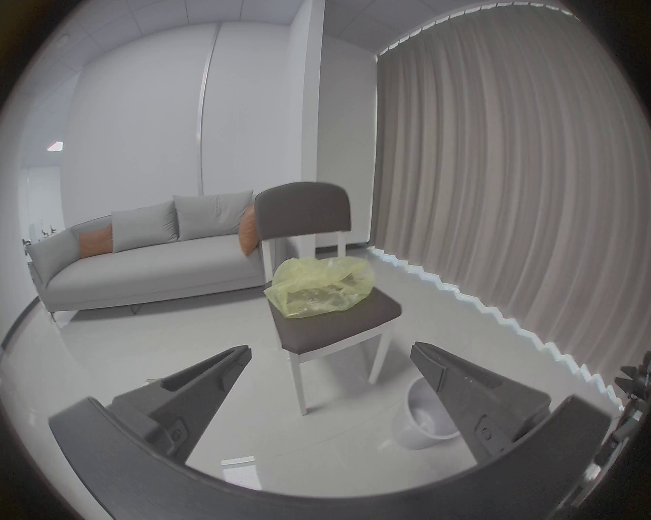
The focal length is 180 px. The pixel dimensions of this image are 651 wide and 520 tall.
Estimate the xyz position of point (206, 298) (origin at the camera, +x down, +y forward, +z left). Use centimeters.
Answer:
(29.7, 123.0, 96.8)

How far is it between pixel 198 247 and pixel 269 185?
0.969m

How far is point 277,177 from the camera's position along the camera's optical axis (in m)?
1.688

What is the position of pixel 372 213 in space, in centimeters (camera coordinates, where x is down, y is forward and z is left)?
(-67.3, 235.7, -63.0)

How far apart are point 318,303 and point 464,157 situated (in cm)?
166.1

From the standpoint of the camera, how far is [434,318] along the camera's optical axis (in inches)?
43.09

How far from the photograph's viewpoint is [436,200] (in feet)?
4.834

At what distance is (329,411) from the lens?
567mm

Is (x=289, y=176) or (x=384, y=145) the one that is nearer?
(x=289, y=176)

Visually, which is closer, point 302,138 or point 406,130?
point 302,138

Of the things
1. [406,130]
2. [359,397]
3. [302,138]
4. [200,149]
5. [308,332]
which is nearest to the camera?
[308,332]

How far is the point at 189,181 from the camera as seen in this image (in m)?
1.381

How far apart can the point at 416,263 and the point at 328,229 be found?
147.2 centimetres

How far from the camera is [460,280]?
1.362 m

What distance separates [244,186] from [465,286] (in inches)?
91.31

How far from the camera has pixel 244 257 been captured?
1101 millimetres

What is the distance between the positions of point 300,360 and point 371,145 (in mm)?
2494

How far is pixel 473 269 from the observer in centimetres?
122.0

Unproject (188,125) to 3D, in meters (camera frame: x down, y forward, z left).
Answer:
(-1.355, 1.170, 1.374)

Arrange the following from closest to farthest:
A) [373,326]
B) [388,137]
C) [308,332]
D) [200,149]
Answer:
[308,332], [373,326], [200,149], [388,137]

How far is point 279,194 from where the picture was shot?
612mm

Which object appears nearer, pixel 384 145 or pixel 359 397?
pixel 359 397

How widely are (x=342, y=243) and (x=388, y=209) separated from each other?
1.560 meters
